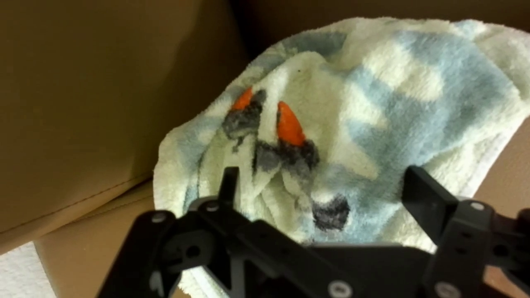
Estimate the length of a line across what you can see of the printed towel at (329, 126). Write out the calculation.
True size: about 16.7 cm
Edges: (194, 117), (509, 139)
Apparent size = sqrt((509 - 194)^2 + (139 - 117)^2) = 316 px
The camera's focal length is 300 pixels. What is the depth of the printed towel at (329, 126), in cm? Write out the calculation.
Distance = focal length * true size / apparent size = 300 * 16.7 / 316 = 15.9 cm
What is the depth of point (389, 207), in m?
0.16
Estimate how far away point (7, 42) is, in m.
0.16
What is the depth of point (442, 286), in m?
0.07
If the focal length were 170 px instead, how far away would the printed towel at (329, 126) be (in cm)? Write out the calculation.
Distance = focal length * true size / apparent size = 170 * 16.7 / 316 = 9.0 cm
